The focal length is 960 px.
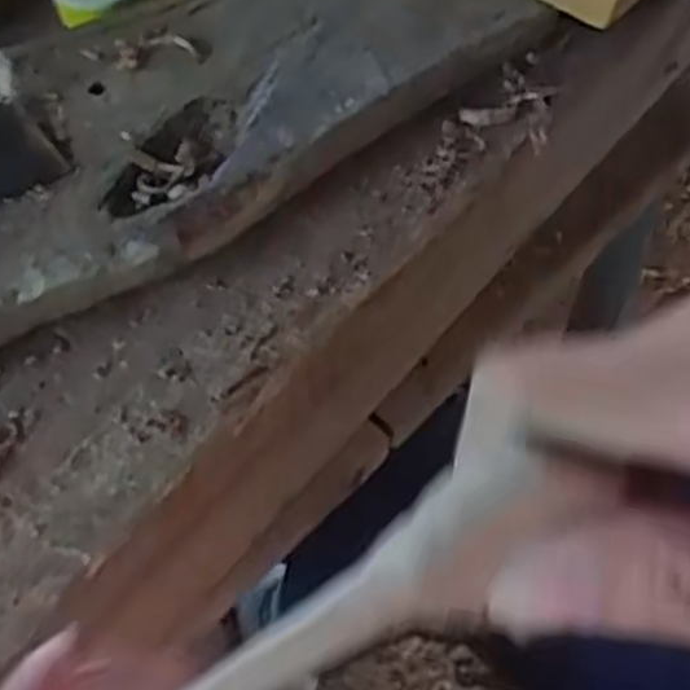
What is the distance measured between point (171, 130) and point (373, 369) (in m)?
0.129

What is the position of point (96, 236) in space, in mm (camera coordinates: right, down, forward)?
(-87, -38, 340)

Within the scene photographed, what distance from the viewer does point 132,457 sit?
0.325 metres

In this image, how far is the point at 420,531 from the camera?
16.4 cm

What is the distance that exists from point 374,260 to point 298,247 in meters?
0.030

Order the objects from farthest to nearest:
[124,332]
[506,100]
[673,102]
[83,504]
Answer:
[673,102], [506,100], [124,332], [83,504]

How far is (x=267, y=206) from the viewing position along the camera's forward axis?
0.365 metres

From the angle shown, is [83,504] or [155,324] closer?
[83,504]

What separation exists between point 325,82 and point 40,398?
0.525 ft

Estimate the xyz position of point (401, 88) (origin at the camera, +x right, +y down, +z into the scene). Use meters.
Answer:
(0.023, -0.104, 0.380)

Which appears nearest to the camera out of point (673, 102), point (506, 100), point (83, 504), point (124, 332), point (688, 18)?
point (83, 504)

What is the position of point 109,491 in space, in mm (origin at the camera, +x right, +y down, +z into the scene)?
(-76, 47, 320)

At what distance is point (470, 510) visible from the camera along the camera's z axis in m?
0.161

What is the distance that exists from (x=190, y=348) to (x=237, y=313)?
0.021 m

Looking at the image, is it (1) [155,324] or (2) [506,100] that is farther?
(2) [506,100]

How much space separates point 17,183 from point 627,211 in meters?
0.323

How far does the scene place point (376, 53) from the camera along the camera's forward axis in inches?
15.14

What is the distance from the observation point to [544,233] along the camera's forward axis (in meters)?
0.490

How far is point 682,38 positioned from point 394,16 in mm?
206

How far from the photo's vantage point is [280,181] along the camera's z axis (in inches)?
14.30

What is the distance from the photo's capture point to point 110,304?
35.7 cm

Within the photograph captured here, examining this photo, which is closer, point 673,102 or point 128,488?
point 128,488

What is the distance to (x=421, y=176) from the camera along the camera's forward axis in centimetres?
38.6
